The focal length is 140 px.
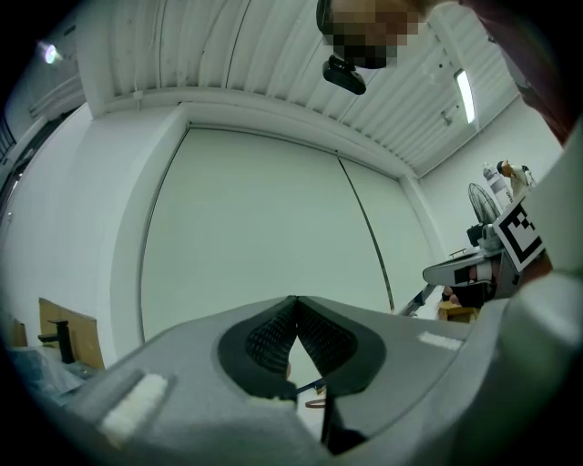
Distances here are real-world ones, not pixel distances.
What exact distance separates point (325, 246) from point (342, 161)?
1.206 metres

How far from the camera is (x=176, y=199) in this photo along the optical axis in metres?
0.665

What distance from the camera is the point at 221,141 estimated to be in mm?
968

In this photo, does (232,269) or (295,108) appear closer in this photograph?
(232,269)

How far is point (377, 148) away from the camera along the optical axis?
1.700m

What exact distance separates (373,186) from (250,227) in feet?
5.398

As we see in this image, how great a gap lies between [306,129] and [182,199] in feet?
4.432

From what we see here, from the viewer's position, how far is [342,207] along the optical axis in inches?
45.83

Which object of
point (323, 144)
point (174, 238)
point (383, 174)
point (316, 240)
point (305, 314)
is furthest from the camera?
point (383, 174)

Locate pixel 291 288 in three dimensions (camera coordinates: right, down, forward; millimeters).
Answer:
(-2, 319, 725)

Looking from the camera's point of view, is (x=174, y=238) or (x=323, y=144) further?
(x=323, y=144)

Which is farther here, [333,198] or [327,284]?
[333,198]

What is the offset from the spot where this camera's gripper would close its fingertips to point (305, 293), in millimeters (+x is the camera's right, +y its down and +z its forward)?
(73, 307, 631)

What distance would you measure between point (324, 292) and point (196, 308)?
70.3cm

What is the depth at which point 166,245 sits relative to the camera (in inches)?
22.12

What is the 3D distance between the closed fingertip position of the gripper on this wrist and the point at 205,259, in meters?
0.679

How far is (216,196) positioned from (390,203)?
2.018 meters

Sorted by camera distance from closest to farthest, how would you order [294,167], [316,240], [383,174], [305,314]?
[305,314], [316,240], [294,167], [383,174]

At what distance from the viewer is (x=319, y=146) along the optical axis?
1.445m

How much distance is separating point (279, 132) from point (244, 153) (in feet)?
1.762

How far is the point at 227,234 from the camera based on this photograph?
0.713 meters

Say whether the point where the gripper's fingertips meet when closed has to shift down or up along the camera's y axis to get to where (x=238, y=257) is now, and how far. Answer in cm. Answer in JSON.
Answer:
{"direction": "down", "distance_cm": 8.7}

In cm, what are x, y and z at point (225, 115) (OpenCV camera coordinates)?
(-60.7, -106.8, 97.2)

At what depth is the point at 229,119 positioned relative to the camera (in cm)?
101.7

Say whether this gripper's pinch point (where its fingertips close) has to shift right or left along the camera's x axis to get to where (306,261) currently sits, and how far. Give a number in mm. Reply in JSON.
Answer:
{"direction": "right", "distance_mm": 85}

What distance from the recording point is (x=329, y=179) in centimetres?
126.1

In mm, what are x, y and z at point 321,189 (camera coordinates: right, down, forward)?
(257, -354, 1147)
